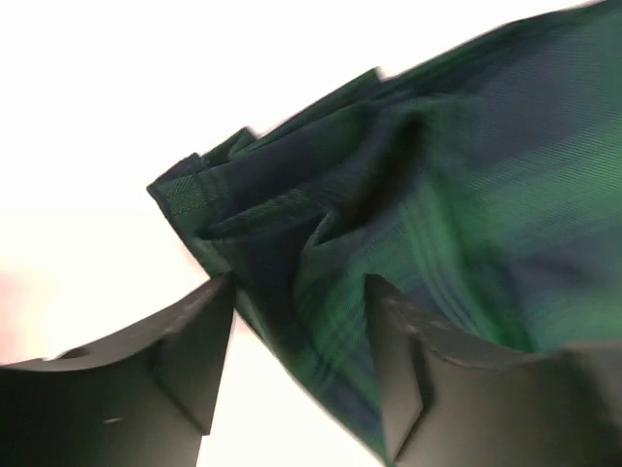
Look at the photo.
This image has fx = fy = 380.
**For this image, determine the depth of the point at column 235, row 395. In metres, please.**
0.210

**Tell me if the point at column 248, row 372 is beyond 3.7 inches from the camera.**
Yes.

